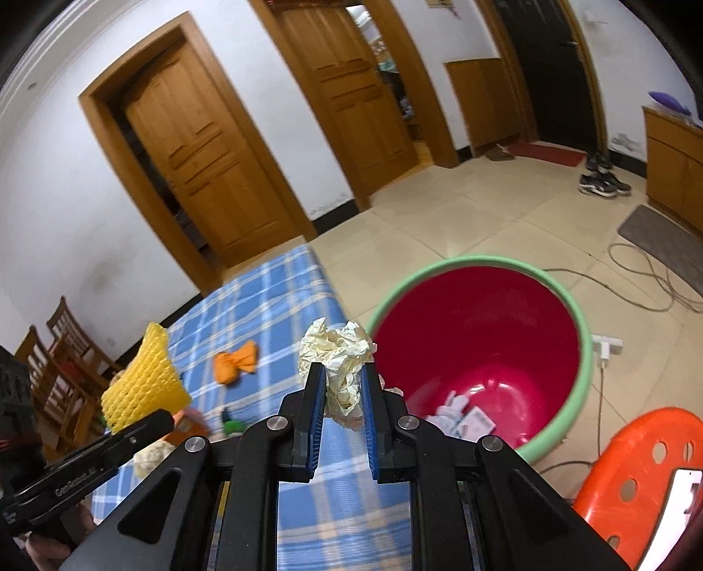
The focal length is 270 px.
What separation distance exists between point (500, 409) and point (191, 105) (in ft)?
7.649

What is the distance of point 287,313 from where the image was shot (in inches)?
14.09

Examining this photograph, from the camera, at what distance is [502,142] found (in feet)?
6.187

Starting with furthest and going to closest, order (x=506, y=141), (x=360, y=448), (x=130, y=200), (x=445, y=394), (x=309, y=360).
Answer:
(x=506, y=141) → (x=130, y=200) → (x=445, y=394) → (x=360, y=448) → (x=309, y=360)

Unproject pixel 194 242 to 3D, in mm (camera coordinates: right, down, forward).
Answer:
(-1436, -553, 2257)

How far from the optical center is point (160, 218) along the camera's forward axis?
1518mm

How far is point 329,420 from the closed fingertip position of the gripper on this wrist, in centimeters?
10.8

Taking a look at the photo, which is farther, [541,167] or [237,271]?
[237,271]

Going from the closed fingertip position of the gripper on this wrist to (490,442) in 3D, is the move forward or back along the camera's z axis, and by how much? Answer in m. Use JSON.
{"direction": "back", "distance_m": 0.066}

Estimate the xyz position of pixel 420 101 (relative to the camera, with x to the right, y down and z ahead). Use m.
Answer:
(0.608, -1.615, 1.706)

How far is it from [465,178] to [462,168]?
0.782 feet

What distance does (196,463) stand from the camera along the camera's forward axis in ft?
0.180

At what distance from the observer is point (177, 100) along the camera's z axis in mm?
1306

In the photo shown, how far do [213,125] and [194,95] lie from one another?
0.322 metres

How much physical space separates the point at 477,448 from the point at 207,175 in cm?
224.7

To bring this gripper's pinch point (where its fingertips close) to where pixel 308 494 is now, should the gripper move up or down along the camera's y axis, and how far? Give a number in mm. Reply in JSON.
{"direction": "down", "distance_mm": 113}

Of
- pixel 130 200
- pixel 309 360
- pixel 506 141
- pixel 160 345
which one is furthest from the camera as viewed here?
pixel 506 141

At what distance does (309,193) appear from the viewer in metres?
1.761

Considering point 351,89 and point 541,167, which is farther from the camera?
point 351,89

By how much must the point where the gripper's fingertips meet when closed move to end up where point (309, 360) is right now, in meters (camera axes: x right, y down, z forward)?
(-0.018, -0.009, -0.008)

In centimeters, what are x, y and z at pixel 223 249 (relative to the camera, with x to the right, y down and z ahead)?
(-105.9, -44.4, 216.3)

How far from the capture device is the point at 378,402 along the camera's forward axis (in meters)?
0.086

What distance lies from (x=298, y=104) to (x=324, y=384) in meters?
1.855

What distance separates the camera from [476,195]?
147.8cm

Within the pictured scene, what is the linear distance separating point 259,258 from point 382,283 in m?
1.263

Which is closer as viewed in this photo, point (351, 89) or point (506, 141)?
point (351, 89)

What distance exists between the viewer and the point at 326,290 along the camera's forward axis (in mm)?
362
